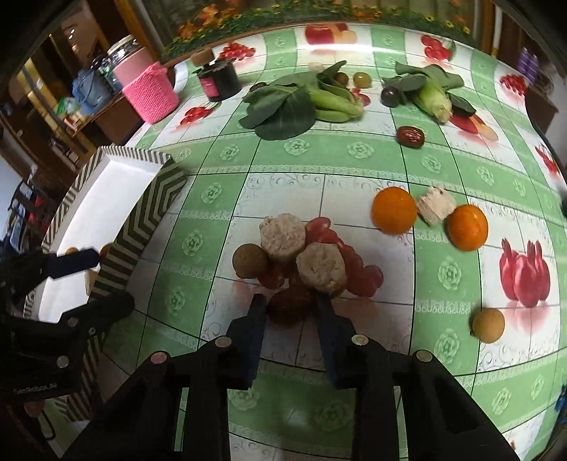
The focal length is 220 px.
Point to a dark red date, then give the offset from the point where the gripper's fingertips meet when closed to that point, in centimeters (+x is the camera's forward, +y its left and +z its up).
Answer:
[289, 307], offset (-1.0, 0.1, 0.1)

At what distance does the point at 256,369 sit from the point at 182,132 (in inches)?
11.87

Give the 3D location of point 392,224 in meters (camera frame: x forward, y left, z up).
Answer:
(0.124, -0.064, 0.012)

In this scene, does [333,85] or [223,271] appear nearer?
[223,271]

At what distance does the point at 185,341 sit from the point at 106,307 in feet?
0.207

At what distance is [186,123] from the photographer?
10.23 inches

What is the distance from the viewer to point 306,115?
18.9 cm

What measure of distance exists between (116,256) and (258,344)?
148 millimetres

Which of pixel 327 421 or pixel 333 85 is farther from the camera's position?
pixel 333 85

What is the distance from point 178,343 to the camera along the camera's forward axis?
133 millimetres

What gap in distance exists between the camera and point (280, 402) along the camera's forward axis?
107 mm

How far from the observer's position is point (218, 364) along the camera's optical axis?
66 mm

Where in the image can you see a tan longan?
(488, 325)

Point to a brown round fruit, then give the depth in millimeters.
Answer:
[250, 261], 130 millimeters

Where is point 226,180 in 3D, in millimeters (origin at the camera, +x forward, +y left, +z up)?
(186, 56, 58)

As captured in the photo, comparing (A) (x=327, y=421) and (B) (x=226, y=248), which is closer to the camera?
(A) (x=327, y=421)

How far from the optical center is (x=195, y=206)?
0.181 m

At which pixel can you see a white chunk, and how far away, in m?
(436, 206), 0.117 m

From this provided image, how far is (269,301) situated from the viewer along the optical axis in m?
0.135

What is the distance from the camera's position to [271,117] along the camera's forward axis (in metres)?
0.194

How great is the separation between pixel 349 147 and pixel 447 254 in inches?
4.78
